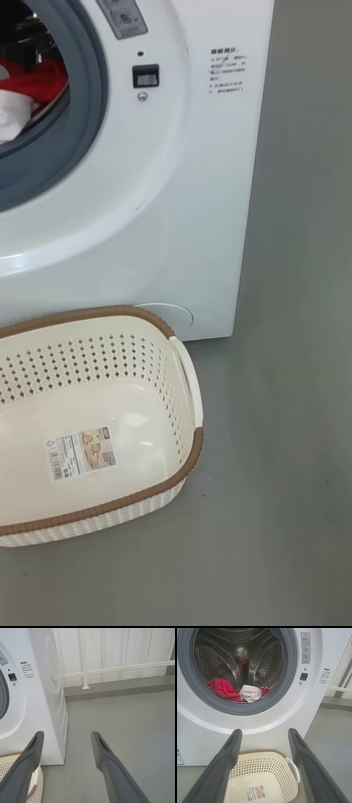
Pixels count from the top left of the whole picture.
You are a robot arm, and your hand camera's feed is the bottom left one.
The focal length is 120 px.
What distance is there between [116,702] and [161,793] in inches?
27.90

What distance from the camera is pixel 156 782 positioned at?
521 millimetres

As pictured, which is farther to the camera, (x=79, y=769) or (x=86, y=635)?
(x=86, y=635)

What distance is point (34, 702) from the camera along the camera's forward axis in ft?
1.223

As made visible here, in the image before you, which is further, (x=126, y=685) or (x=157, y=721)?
(x=126, y=685)

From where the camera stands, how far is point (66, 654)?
105.5cm

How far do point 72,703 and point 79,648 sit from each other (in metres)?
0.492

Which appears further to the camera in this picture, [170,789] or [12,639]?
[170,789]

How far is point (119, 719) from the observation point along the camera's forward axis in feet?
2.902

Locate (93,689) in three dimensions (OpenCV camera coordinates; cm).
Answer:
(5.5, -24.9, 118.1)

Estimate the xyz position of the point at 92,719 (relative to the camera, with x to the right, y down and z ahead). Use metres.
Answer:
(0.030, 0.028, 0.907)

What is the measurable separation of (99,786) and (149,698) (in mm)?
844

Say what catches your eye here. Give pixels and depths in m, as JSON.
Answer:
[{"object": "white railing", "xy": [127, 667], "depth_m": 1.152}]

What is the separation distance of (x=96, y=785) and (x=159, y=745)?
392 mm

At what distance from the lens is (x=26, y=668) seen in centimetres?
31.3

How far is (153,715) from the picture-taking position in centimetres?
88.3

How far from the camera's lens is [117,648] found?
108.2 centimetres

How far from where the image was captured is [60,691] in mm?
650
